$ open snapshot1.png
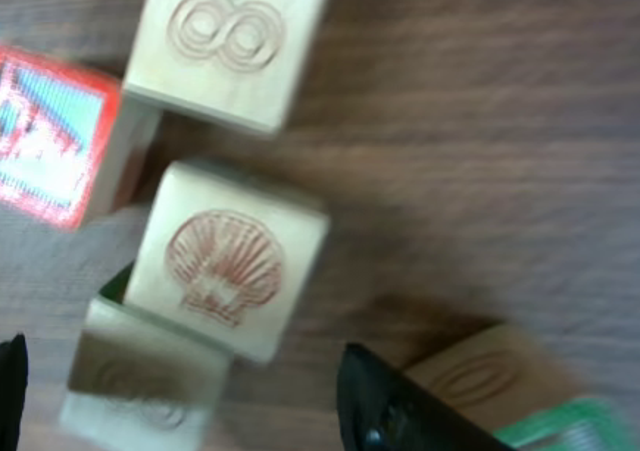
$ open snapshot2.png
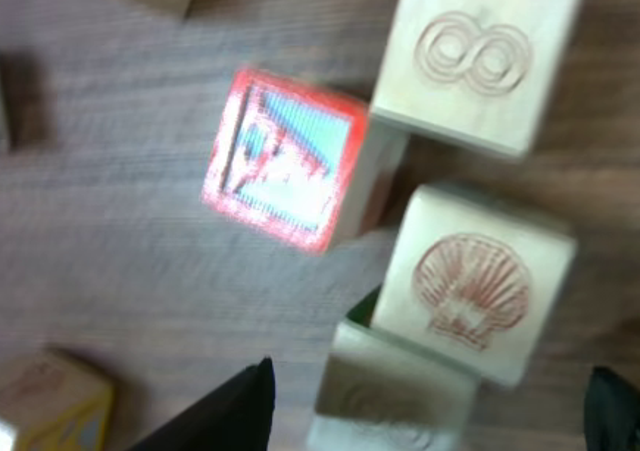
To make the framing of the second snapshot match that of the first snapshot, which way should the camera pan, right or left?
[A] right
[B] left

A

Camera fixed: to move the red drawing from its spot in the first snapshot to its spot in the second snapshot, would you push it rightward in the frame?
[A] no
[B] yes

B

